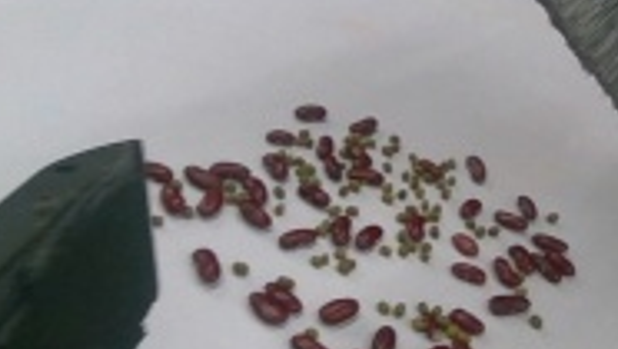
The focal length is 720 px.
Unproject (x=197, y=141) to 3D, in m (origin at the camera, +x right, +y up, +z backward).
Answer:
(-0.049, 0.015, -0.334)

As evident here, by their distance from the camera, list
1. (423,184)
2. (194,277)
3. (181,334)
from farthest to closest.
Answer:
1. (423,184)
2. (194,277)
3. (181,334)

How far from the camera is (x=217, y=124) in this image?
0.35 m

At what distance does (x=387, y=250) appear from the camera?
0.29m

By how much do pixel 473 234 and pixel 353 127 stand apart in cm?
8.3

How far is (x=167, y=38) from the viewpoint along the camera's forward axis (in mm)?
403

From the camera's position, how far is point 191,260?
27.7 cm

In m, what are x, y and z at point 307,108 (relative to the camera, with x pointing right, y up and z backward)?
(0.000, 0.033, -0.361)

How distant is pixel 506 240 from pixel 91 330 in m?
0.26

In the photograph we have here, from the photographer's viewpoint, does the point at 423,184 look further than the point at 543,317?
Yes

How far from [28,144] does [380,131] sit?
160 mm

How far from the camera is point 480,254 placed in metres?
0.30

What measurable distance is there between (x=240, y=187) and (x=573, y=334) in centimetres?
14.9

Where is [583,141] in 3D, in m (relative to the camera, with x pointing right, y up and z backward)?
(0.152, 0.018, -0.386)

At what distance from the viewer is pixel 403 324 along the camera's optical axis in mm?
266

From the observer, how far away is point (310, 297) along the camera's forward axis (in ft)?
0.89

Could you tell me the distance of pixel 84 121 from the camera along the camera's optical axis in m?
0.33

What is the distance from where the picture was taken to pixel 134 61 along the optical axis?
14.93 inches

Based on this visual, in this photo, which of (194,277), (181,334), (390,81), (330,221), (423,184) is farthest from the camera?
(390,81)

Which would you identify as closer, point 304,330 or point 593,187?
point 304,330

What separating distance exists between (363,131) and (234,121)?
0.06 meters
